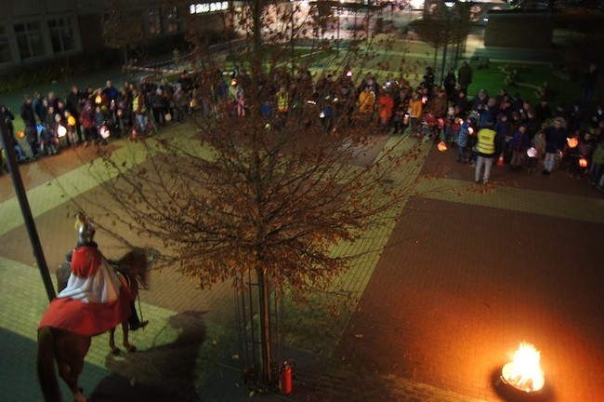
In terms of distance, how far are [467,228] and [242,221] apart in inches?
302

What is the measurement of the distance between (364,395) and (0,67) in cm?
2611

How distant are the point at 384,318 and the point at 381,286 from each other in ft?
3.33

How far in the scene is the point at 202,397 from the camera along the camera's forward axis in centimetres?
723

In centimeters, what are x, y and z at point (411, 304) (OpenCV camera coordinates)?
(199, 189, 930)

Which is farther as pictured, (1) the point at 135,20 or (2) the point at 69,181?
(2) the point at 69,181

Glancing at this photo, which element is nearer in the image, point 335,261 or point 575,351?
point 335,261

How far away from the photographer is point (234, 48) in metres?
6.04

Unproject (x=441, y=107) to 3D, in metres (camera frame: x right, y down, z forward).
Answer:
(4.42, -2.95, 16.12)

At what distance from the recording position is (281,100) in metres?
6.45

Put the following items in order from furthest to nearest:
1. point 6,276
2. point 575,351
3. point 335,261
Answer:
point 6,276 > point 575,351 > point 335,261

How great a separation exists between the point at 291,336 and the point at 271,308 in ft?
2.94

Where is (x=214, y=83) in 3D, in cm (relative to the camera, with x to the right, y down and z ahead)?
(-101, -135, 584)

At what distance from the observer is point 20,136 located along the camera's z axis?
50.9ft

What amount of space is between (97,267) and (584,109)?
19.1 meters

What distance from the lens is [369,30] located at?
7.01m

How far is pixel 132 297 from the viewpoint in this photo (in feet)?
24.7

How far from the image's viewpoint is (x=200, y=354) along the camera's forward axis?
8.05 m

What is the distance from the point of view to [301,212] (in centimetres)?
590

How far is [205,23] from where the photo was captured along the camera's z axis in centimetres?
594

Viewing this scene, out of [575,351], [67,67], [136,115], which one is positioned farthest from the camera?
[67,67]

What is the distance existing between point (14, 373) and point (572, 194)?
13586 millimetres

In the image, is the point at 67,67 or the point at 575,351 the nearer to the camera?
the point at 575,351
